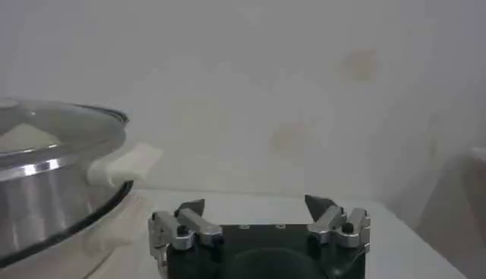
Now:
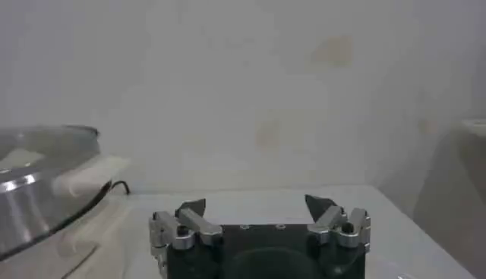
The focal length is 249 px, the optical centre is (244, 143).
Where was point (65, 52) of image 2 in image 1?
[78, 27]
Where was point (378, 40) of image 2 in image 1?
[403, 60]
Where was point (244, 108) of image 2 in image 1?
[263, 110]
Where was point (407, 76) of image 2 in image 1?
[424, 99]
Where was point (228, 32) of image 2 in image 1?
[258, 31]
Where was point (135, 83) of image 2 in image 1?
[151, 71]
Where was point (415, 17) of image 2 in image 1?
[440, 43]
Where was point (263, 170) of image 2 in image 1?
[273, 177]
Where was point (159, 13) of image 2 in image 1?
[188, 0]
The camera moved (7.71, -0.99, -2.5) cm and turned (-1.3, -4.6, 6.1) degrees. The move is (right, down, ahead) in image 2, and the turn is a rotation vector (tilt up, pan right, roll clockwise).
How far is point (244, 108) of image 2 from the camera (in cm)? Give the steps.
Same point in image 1: (263, 110)
Lens distortion: small
Corrected for the turn = (263, 110) rotated by (1.3, 4.6, -6.1) degrees = (279, 101)
Disparity in x = 279 - 244 = 35 px
Pixels from centre = 279 - 244 = 35 px
Depth = (focal length * move right - pixels from centre * move ahead) / disparity = (249 * 7.71 - 35 * (-2.5)) / 35 = (1919.79 - (-87.5)) / 35 = 2007.29 / 35 = 57.4 cm
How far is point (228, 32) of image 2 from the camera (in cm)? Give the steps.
Same point in image 1: (258, 31)
Lens distortion: small
Corrected for the turn = (258, 31) rotated by (1.3, 4.6, -6.1) degrees = (266, 22)
Disparity in x = 266 - 228 = 38 px
Pixels from centre = 266 - 244 = 22 px
Depth = (focal length * move right - pixels from centre * move ahead) / disparity = (249 * 7.71 - 22 * (-2.5)) / 38 = (1919.79 - (-55)) / 38 = 1974.79 / 38 = 52.0 cm
